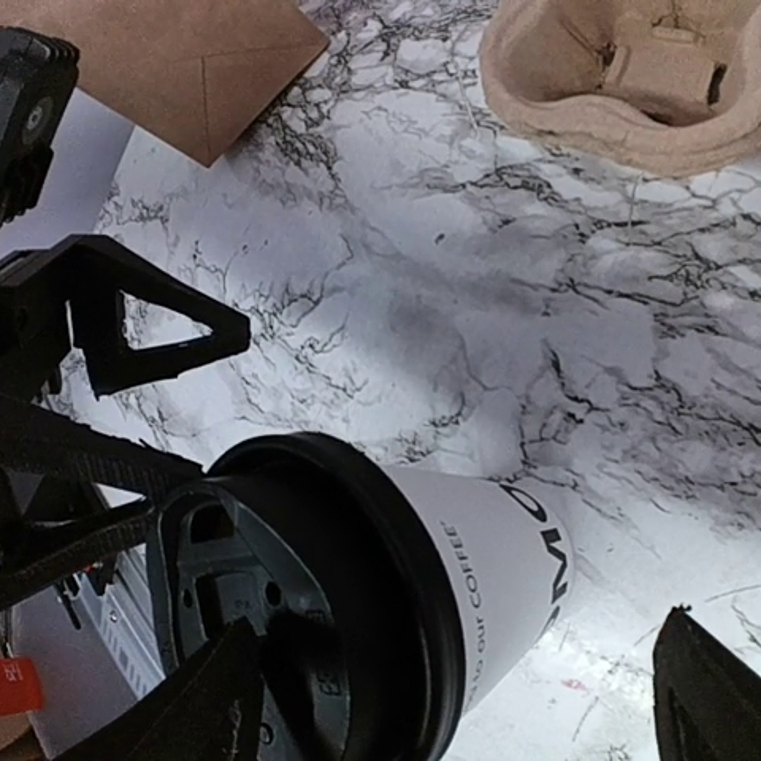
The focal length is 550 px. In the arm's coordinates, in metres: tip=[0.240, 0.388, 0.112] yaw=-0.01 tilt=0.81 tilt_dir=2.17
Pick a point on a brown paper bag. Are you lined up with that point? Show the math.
Brown paper bag: at (192, 70)
Spot straight below the gripper: (459, 653)
Offset right in the picture ≈ -0.198 m
Offset up in the picture ≈ 0.264 m
Picture right, in the arm's axes = (cos(yaw), sin(yaw)) = (cos(-0.01), sin(-0.01)) = (1.000, -0.010)
Picture up, in the arm's axes = (-sin(yaw), cos(yaw)) = (0.010, 1.000)
Move = offset right × picture right + offset up × picture up = -0.198 × (1.000, -0.010) + 0.264 × (0.010, 1.000) = (-0.195, 0.266) m
Goal = tip + move = (0.240, 0.388) + (-0.195, 0.266) = (0.045, 0.654) m
Length of the move = √((-0.195)² + 0.266²) = 0.330 m
Lined up (within 0.02 m)? 0.330 ≥ 0.02, so no
